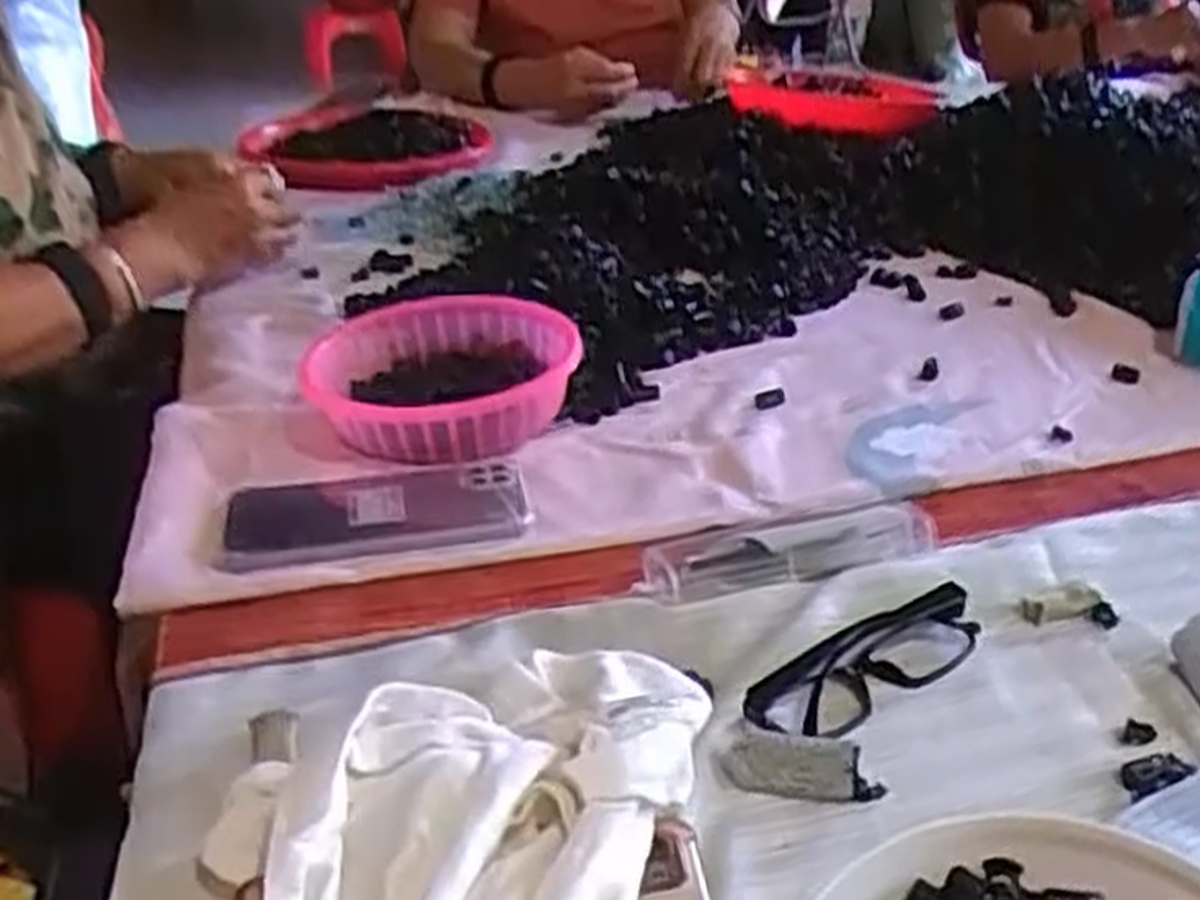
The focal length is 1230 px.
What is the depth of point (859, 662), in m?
0.571
